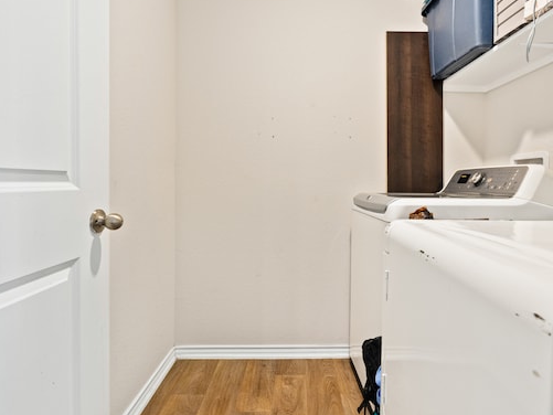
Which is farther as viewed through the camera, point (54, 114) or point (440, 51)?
point (440, 51)

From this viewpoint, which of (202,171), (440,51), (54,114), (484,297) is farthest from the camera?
(202,171)

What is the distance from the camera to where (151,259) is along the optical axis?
68.6 inches

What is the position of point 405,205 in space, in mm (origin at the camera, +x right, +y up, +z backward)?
(431, 5, -1167)

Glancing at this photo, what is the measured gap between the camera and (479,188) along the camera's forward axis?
1.47 meters

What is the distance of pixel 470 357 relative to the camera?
1.45 ft

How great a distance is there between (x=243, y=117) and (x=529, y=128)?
1395 mm

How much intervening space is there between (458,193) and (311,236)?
2.61ft

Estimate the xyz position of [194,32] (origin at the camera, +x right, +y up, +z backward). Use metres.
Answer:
(-0.44, 0.96, -2.00)

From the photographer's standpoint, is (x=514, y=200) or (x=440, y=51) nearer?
(x=514, y=200)

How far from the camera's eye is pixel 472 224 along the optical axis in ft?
2.31

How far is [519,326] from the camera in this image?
34cm

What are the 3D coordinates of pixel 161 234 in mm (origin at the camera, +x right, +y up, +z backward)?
(-567, -134, -1858)

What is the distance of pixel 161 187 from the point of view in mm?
1847

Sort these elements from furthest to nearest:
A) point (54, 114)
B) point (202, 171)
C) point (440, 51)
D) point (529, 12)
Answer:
1. point (202, 171)
2. point (440, 51)
3. point (529, 12)
4. point (54, 114)

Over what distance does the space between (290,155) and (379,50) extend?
2.51ft

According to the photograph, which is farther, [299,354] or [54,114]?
[299,354]

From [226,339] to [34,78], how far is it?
1.66 meters

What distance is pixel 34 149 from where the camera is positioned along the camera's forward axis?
0.72 metres

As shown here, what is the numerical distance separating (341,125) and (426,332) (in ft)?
5.07

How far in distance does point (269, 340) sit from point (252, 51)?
1.61 m

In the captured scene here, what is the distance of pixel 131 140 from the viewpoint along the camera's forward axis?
4.98ft

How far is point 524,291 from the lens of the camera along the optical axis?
1.10 feet
